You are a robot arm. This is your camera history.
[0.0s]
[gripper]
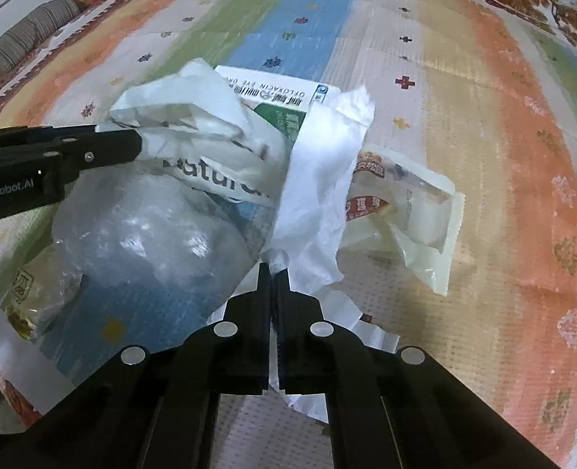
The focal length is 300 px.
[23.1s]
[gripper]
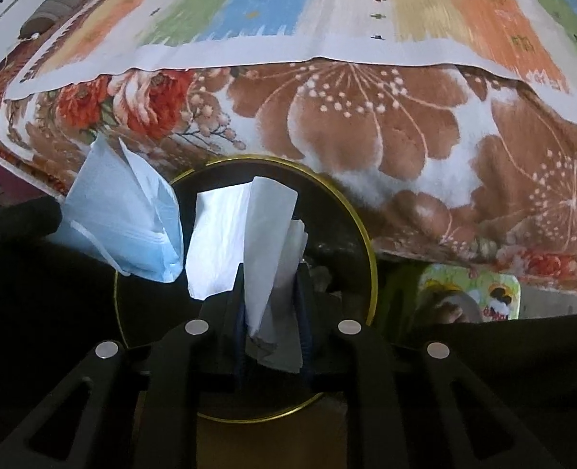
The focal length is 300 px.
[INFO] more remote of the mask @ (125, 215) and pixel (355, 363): The mask @ (125, 215).
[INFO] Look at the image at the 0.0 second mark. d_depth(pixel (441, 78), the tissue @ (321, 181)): 13.9 cm.
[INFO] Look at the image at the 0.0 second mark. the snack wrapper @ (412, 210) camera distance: 15.8 cm.
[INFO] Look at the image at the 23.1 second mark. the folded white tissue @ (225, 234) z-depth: 13.7 cm.
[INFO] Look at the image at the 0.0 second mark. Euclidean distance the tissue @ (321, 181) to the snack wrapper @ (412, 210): 6.9 cm.
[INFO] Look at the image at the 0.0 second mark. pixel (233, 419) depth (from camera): 14.0 cm.
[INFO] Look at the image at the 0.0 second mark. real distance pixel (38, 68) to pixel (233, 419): 66.4 cm.
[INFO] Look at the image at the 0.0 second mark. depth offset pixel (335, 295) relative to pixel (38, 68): -18.6 cm.
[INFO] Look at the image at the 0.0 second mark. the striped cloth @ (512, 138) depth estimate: 22.5 cm.
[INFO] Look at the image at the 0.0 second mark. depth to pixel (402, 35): 30.0 cm.
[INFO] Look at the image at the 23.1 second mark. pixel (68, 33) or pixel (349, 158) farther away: Pixel (68, 33).
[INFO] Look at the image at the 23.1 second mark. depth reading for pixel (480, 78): 18.6 cm.
